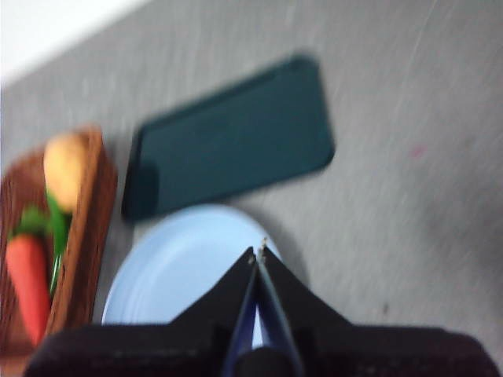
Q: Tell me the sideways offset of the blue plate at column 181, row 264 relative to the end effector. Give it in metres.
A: left 0.079m
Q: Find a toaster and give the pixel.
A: no toaster in this image
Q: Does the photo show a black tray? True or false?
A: true
